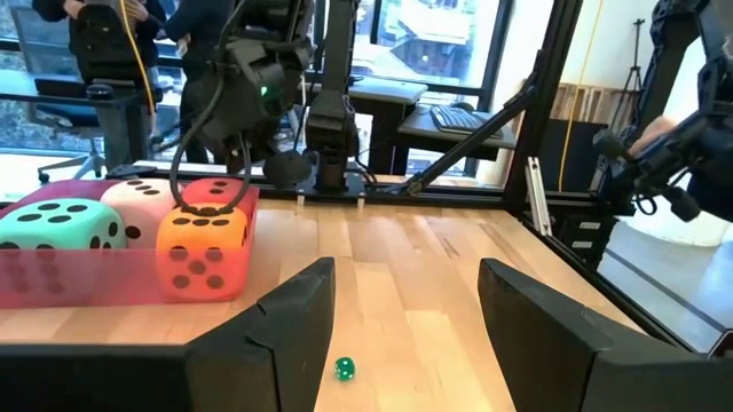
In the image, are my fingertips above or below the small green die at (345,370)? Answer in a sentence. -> In the image, the fingertips are above the small green die at (345,370).
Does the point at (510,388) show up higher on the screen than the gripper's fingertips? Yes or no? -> No.
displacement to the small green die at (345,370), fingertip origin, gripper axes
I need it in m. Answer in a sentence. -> The gripper-frame move from the fingertips to the small green die at (345,370) is 0.033 metres left, 0.190 metres down and 0.162 metres forward.
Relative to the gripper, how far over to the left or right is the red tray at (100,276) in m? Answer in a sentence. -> The lateral move that lines the hand up with the red tray at (100,276) is 0.265 metres left.
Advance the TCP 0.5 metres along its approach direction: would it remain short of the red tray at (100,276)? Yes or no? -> No.
